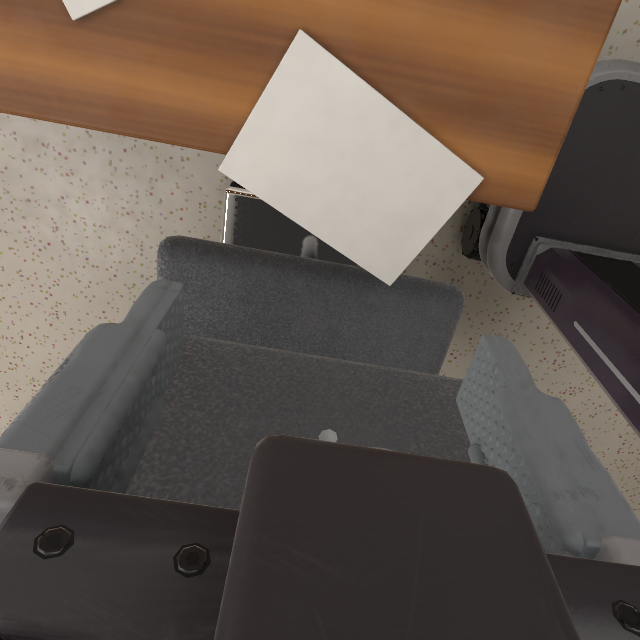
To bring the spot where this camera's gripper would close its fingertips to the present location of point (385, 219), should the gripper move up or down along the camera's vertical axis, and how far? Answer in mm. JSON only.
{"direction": "up", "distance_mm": 93}

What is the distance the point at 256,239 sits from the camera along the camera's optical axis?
3.675ft

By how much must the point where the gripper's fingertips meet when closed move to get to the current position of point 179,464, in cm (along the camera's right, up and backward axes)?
(-11.0, -10.2, -20.7)

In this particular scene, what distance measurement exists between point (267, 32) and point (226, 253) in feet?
1.372

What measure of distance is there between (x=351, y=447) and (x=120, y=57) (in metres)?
0.392

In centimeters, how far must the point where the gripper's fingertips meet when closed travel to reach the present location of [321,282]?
58.8

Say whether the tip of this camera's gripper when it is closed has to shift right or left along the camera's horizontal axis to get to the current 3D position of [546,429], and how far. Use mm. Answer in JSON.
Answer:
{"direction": "right", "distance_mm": 52}

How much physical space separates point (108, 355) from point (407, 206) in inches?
13.02

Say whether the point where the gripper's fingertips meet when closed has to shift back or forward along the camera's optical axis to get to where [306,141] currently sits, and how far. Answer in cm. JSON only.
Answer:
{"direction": "forward", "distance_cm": 21.8}

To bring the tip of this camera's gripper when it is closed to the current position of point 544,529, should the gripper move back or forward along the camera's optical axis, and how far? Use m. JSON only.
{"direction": "back", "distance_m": 0.054}

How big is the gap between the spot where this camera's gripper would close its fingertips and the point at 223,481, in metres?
0.242

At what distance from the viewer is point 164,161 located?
3.685 feet

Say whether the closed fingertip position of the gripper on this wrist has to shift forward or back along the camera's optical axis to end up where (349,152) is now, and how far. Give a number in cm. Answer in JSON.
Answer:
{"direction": "forward", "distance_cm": 22.1}

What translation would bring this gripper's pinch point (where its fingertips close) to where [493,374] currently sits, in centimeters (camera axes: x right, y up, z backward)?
(4.8, -0.8, 1.7)

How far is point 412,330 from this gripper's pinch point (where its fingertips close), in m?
0.639

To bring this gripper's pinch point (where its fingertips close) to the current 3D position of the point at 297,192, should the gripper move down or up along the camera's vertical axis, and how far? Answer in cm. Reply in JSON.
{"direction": "up", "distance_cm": 11.4}

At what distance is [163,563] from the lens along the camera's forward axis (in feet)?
0.203

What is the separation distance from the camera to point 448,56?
0.347 m

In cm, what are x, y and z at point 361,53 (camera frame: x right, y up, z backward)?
(3.0, 19.3, -34.7)

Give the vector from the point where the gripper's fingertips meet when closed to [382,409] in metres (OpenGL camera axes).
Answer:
(0.058, -0.078, -0.305)
